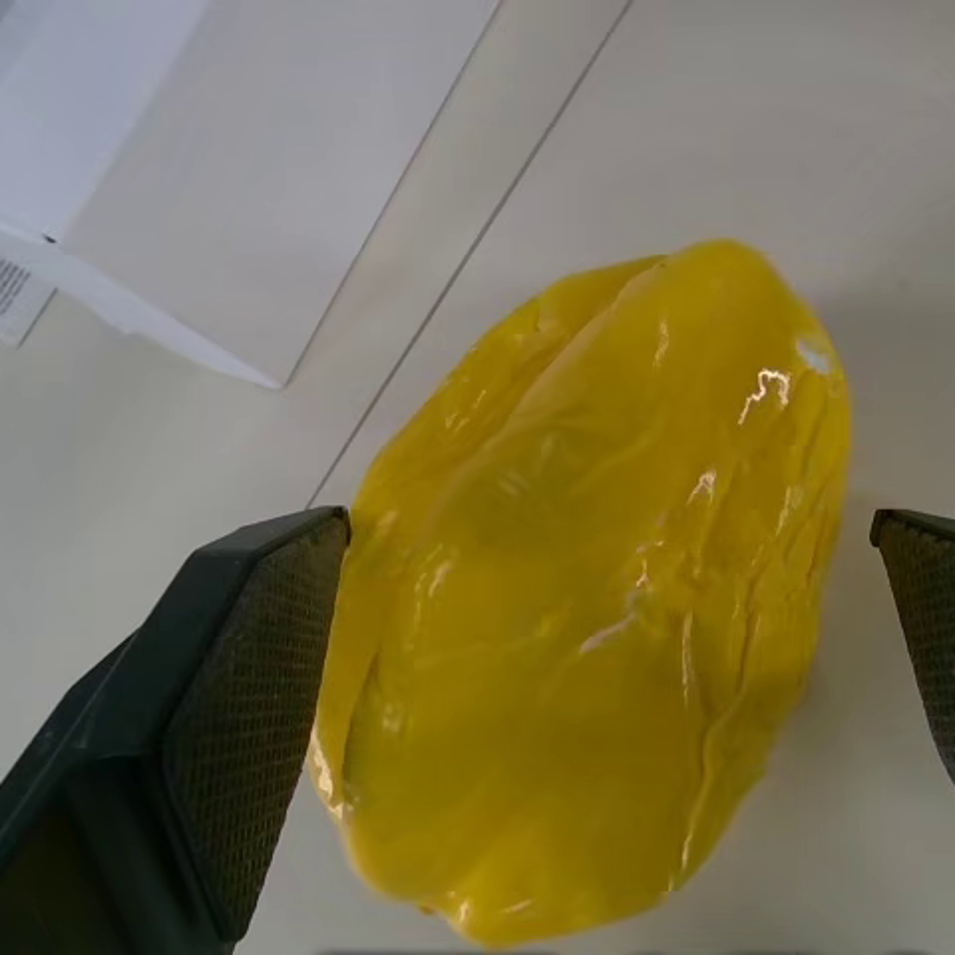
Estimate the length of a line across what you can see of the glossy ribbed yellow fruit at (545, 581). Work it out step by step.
Physical size ≈ 6.0 cm
Opposite edges: (351, 542), (817, 636)
Size in the image = √((817 - 351)² + (636 - 542)²) = 475 px
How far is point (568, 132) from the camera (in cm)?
19.5
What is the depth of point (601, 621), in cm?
8.5
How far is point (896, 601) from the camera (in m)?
0.096
